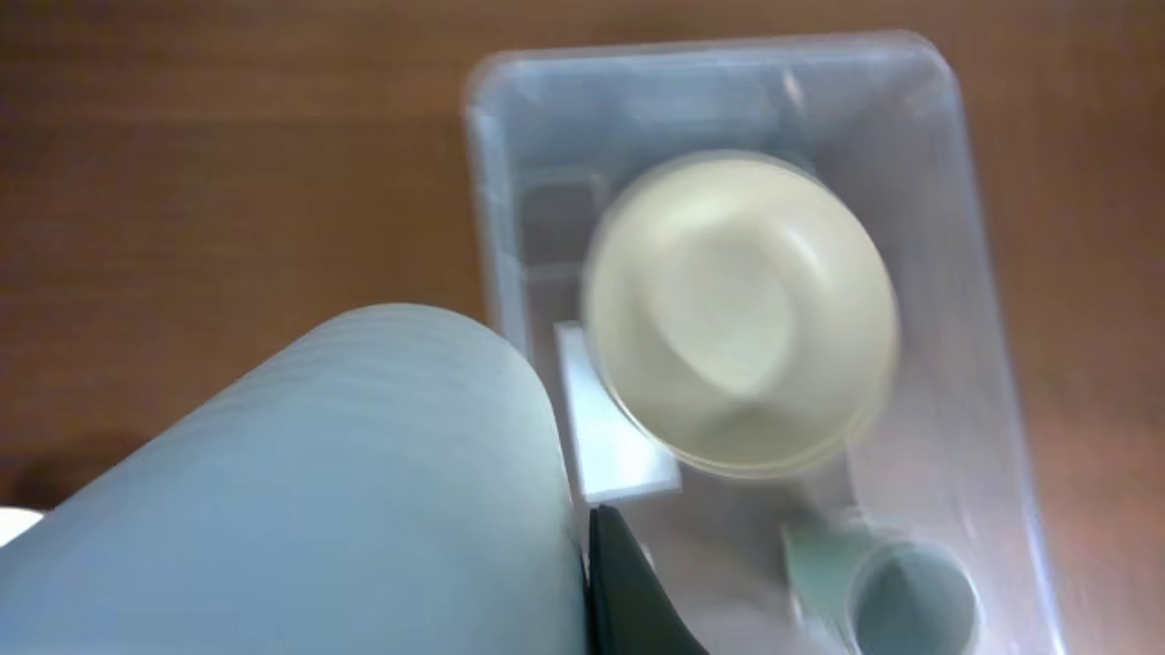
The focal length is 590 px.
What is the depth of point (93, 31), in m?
0.426
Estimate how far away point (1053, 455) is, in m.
0.466
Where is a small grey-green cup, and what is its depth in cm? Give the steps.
Pixel: (883, 588)
Endpoints: (792, 588), (972, 588)
Apparent size = 972 − 792 = 180 px
Actual size ≈ 10.9 cm
Depth = focal length × actual size ÷ apparent size = 590 × 10.9 ÷ 180 = 35.7 cm
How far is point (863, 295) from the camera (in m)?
0.389
